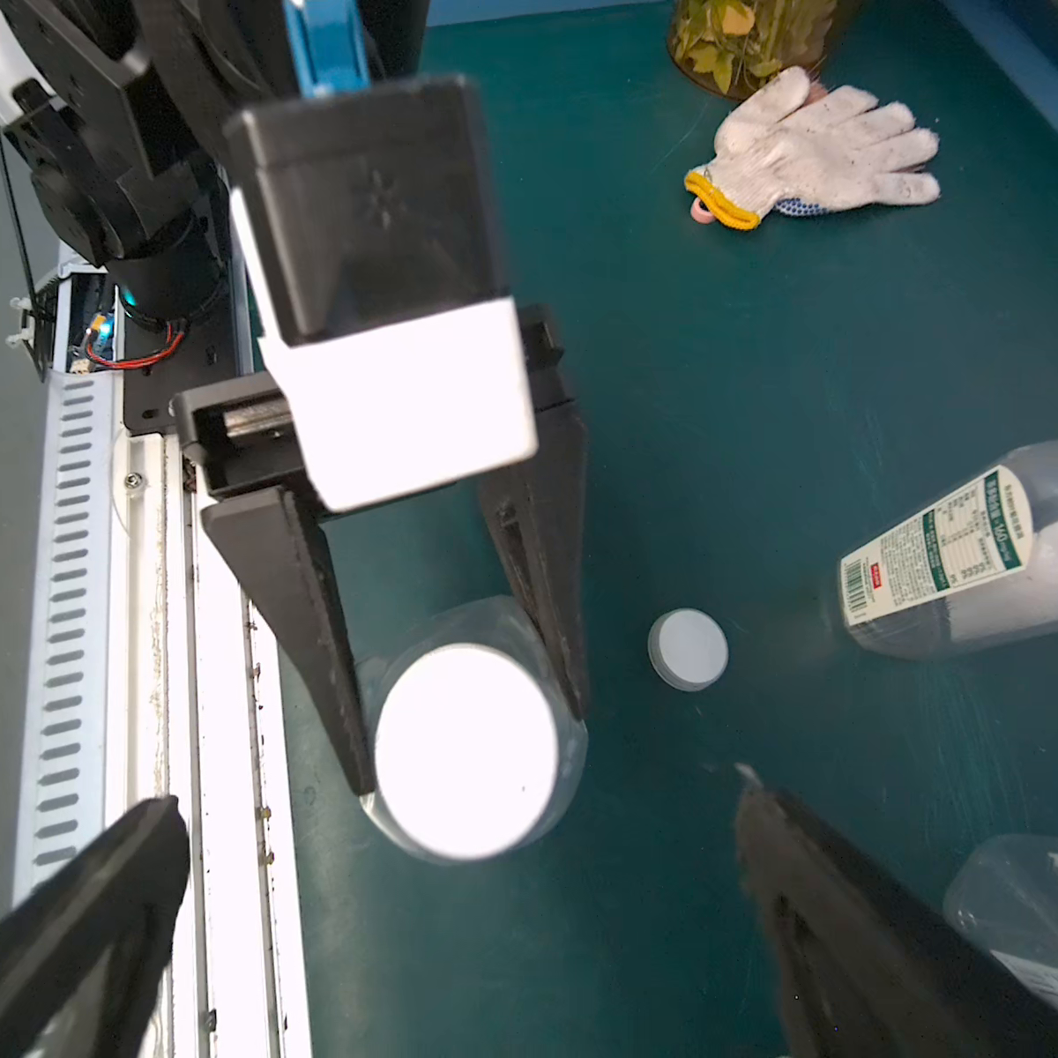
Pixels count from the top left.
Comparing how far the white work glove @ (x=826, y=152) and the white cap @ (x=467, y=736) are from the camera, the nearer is the white cap.
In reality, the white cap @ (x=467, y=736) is 4cm wide.
